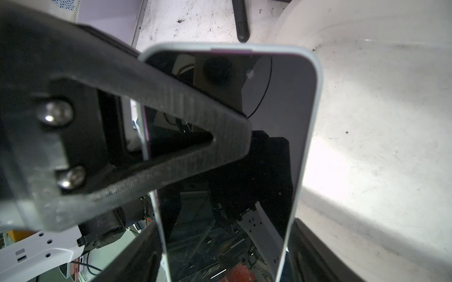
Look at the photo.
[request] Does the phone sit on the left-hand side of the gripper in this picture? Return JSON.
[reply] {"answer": false}
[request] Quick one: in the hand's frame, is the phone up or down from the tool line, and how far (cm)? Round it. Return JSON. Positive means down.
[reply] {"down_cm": -8}
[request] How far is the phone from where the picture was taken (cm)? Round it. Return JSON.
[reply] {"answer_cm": 6}
